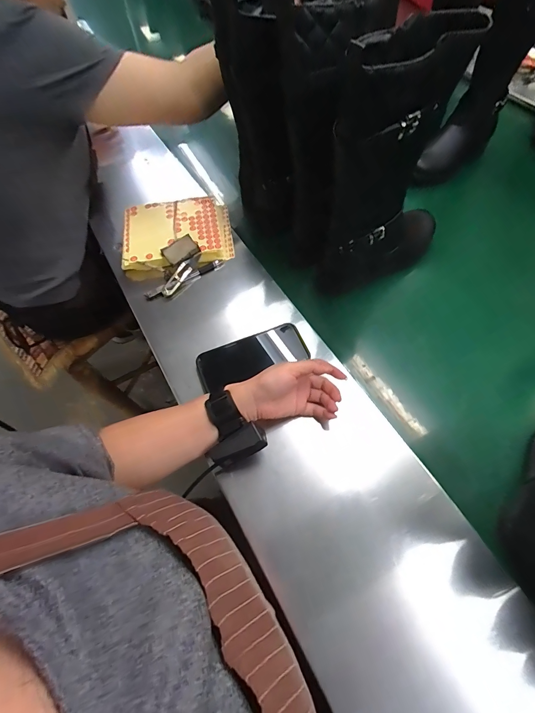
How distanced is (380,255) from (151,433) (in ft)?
1.49

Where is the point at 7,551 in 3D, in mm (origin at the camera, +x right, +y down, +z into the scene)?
(-135, 101, 175)

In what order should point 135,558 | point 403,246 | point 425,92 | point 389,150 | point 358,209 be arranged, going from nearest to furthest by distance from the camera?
1. point 135,558
2. point 425,92
3. point 389,150
4. point 358,209
5. point 403,246

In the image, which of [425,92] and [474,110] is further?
[474,110]

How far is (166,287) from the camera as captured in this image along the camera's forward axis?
0.57m

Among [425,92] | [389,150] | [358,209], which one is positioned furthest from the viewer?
[358,209]

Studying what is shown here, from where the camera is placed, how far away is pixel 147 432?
431mm

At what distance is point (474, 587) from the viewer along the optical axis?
0.58 metres

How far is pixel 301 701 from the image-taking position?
214 millimetres

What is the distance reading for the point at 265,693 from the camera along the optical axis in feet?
0.63

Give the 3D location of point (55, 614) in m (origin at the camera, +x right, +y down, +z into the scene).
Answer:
(-0.106, 0.128, 0.167)

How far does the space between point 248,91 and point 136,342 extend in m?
1.08

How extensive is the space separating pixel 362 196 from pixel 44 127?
0.50 metres

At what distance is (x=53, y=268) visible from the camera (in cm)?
66.1

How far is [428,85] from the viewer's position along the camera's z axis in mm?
347

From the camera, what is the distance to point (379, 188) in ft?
1.59

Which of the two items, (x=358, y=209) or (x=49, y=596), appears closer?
(x=49, y=596)

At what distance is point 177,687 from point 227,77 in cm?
76.3

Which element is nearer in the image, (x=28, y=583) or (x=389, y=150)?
(x=28, y=583)

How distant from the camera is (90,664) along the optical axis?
0.520ft

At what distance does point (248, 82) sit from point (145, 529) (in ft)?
2.15

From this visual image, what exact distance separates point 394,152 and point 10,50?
1.633ft

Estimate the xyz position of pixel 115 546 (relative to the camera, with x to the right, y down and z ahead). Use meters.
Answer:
(-0.102, 0.128, 0.226)
